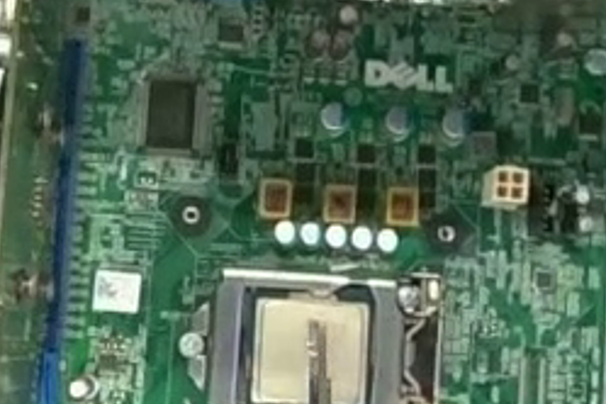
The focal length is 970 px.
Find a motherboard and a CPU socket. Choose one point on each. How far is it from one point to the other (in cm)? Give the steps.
Motherboard: at (83, 181), depth ≈ 28.1 cm
CPU socket: at (380, 320), depth ≈ 27.7 cm
Difference in the image plane ≈ 9.5 cm
Depth difference = 28.1 - 27.7 = 0.4 cm
Distance = √(difference in the image plane² + depth difference²) = √(9.5² + 0.4²) = 9.5 cm
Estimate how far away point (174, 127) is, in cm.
28.3
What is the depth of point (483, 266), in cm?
28.5
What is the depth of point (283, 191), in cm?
27.8
